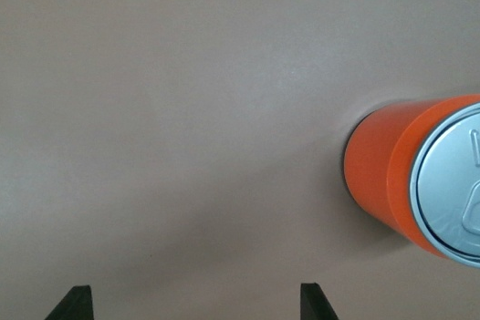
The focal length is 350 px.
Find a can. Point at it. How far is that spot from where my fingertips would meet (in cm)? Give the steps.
Where the fingertips would meet: pixel (197, 289), depth ≈ 16.4 cm
Can: pixel (428, 161), depth ≈ 33.9 cm
Ahead = object depth − fingertip depth = 33.9 − 16.4 = 17.5 cm
Right of the fingertips ≈ 21.2 cm
Down from the fingertips ≈ -5.9 cm
Distance = √(ahead² + right² + down²) = √(17.5² + 21.2² + (-5.9)²) = 28.1 cm
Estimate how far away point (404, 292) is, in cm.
56.0
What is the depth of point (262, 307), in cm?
57.9
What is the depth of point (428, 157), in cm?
33.8
